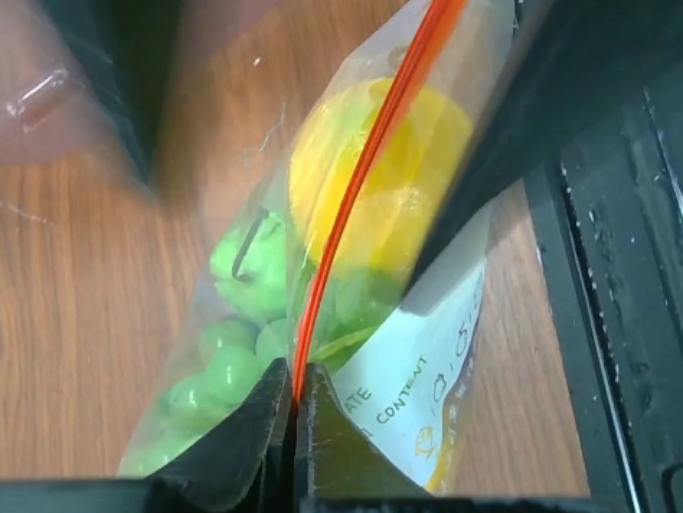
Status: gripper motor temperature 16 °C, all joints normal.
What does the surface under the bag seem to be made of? It seems to be made of wood, or a material with a wood-grain finish.
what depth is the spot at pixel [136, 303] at About 363 mm
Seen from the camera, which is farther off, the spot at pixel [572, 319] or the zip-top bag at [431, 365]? The spot at pixel [572, 319]
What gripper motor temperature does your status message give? 16 °C
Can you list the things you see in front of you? I see a clear bag holding a round yellow item, a green item with a stem and a bunch of green grapes, plus dark gripper parts, a brown surface and a black ridged object at the right.
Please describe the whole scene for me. A see-through bag with colourful fruit-like items inside is in front of my gripper, over a brown wood-grain surface. My dark gripper fingers are at the bag's orange edge, and a white label with handwriting and small drawings shows on the bag. A black ridged object runs along the right side.
